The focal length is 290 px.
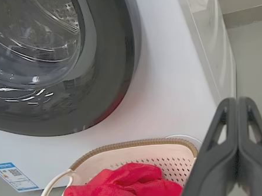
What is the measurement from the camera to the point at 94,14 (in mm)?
474

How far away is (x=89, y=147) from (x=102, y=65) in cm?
27.0

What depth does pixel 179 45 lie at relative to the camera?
0.50 metres

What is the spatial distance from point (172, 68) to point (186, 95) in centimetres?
6.7

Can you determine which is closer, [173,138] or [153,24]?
[153,24]

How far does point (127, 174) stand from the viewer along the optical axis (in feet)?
2.00

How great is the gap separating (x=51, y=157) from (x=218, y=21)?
56.8cm

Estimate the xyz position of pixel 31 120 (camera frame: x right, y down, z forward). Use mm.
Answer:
(-189, 43, 666)

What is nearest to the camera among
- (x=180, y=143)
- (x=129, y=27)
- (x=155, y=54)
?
(x=129, y=27)

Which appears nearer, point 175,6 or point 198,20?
point 175,6

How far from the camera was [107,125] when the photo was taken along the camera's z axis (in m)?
0.67

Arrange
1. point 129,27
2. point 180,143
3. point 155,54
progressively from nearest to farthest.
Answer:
point 129,27, point 155,54, point 180,143

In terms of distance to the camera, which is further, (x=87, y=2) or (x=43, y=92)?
(x=43, y=92)

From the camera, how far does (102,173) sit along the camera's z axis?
623mm

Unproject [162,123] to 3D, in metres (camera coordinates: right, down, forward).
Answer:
(0.065, 0.054, 0.627)

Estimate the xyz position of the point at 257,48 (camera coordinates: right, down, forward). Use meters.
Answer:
(0.481, -0.194, 1.043)

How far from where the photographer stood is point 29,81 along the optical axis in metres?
0.68

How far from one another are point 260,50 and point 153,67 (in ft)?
2.20

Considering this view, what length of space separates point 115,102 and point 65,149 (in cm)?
25.2

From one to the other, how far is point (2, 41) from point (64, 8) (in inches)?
7.14

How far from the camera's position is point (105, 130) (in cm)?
68.2

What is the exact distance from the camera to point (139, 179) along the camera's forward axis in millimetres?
618

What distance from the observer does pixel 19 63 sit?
0.69 m
